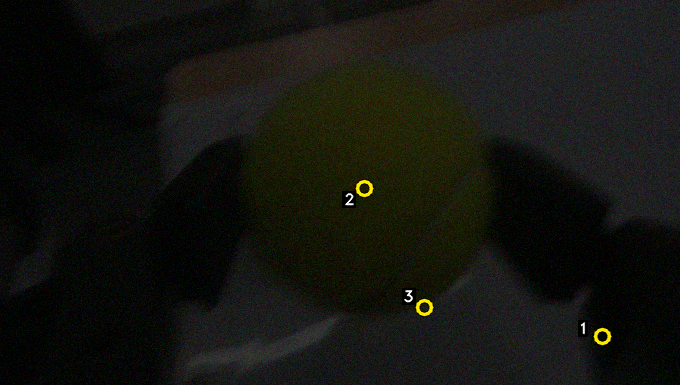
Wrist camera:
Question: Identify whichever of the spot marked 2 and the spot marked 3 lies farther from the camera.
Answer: the spot marked 3

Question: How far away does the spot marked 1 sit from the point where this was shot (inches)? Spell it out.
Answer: three inches

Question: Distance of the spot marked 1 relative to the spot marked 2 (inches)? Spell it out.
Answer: two inches

